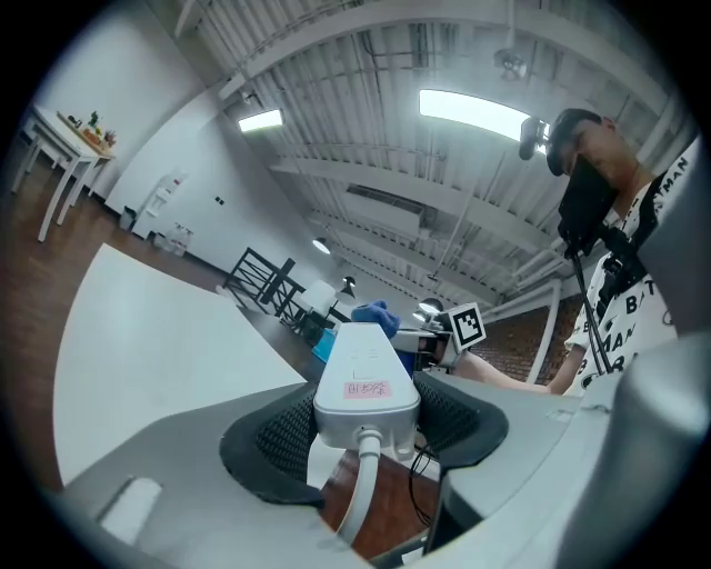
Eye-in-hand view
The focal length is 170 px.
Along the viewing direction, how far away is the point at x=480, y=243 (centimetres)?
227.0 cm
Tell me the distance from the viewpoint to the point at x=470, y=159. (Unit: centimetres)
134.9 cm
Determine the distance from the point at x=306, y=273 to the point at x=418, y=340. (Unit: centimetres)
606.6 cm
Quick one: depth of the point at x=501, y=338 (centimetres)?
228.6 cm
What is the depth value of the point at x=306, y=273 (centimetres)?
593.3 cm
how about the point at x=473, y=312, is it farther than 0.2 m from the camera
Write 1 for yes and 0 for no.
1
